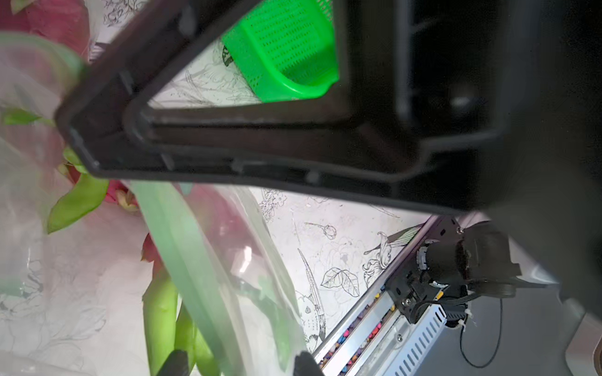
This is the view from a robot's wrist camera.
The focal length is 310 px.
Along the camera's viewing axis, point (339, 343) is 446 mm out.
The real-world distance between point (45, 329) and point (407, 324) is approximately 483 mm.
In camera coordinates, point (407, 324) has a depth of 515 mm.
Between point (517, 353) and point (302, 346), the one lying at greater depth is point (517, 353).
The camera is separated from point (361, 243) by 507 mm.
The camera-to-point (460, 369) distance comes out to 549 mm.
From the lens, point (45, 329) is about 268 mm away.
